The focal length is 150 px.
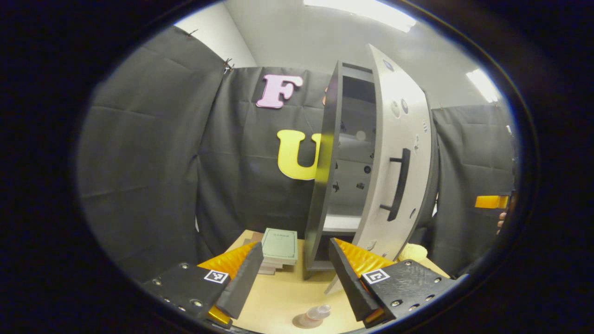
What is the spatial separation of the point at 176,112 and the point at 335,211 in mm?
996

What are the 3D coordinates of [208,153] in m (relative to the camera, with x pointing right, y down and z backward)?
(-0.562, -0.118, -0.822)

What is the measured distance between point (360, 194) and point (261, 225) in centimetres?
63.4

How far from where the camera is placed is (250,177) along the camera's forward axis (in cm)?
84.7

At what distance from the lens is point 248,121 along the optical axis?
0.86 m

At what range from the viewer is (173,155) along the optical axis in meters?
0.59

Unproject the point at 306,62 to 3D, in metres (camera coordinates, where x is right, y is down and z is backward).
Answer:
(0.158, -1.891, -1.726)

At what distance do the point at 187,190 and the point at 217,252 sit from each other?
1.904 ft

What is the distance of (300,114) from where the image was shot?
2.886ft

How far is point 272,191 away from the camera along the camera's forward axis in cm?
85.5

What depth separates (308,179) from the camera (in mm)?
857

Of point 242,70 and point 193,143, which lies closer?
point 193,143

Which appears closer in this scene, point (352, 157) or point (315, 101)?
point (352, 157)

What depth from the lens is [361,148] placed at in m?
0.69

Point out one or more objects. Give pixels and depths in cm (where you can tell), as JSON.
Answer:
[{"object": "bottle", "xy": [318, 313]}, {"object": "cabinet", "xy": [325, 186], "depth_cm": 42.2}, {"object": "coaster", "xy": [301, 322]}]

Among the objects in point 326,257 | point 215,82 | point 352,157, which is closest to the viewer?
point 326,257

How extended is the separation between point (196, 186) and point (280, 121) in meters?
0.70

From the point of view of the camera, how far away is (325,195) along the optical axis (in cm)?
40.2
